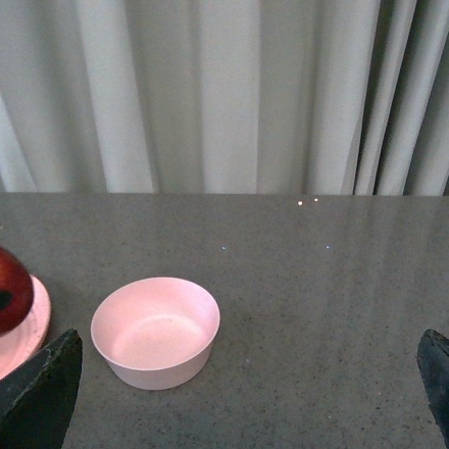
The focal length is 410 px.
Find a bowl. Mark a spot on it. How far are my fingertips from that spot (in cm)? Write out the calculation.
Where the fingertips would meet: pixel (248, 341), depth: about 10.0 cm
Bowl: pixel (156, 326), depth: about 43.8 cm
Forward = object depth - fingertip depth = 43.8 - 10.0 = 33.8 cm
Right of the fingertips: about -7.3 cm
Down from the fingertips: about 6.0 cm
Total distance = sqrt(forward^2 + right^2 + down^2) = sqrt(33.8^2 + (-7.3)^2 + 6.0^2) = 35.1 cm
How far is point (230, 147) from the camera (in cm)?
66.5
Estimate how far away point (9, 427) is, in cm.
7.0
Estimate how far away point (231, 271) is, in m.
0.527
